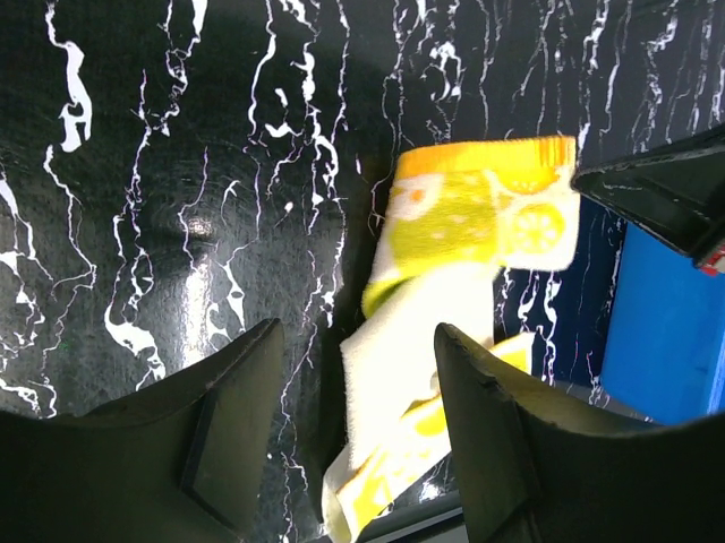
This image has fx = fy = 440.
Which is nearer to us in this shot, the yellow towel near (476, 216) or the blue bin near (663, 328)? The yellow towel.
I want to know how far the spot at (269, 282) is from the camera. 290 mm.
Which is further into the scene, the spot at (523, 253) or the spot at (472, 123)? The spot at (472, 123).
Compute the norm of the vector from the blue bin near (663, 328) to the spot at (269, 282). 413 mm.
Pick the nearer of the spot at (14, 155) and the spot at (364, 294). The spot at (14, 155).
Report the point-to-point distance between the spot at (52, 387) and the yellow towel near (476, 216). 269 mm.
